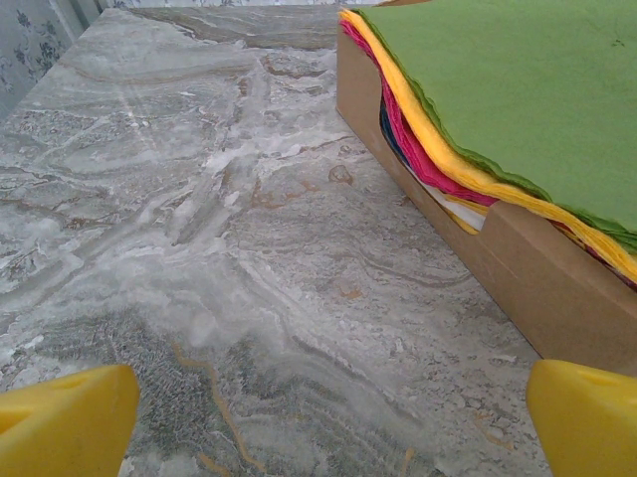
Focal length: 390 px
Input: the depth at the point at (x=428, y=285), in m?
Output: 0.17
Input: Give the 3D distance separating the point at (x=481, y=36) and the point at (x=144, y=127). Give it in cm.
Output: 21
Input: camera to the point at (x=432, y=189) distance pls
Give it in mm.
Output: 165
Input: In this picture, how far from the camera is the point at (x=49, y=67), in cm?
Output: 37
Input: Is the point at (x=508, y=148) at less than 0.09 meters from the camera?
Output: No
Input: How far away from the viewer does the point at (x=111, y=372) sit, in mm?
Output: 85
